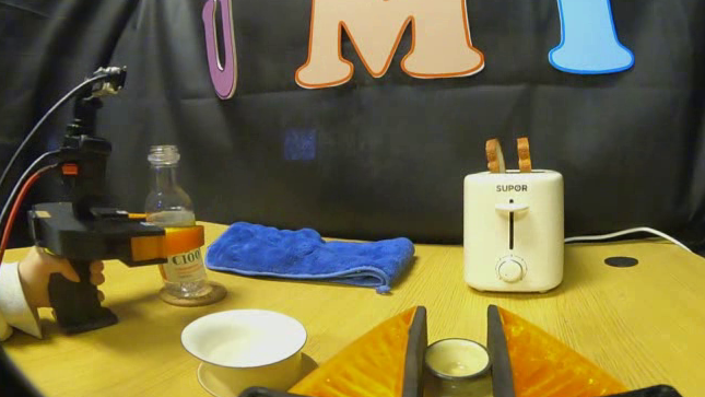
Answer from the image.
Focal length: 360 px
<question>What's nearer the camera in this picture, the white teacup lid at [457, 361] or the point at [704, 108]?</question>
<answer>the white teacup lid at [457, 361]</answer>
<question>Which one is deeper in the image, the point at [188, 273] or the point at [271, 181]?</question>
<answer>the point at [271, 181]</answer>
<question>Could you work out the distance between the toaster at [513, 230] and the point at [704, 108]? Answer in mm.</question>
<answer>474 mm</answer>
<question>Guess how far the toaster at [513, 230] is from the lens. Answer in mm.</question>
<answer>380 mm</answer>
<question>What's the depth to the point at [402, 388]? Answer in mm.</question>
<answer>89 mm</answer>
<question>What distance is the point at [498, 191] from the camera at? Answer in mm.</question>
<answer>384 mm</answer>
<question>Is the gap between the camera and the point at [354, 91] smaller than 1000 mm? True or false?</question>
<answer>true</answer>
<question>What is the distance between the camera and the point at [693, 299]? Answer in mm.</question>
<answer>243 mm</answer>
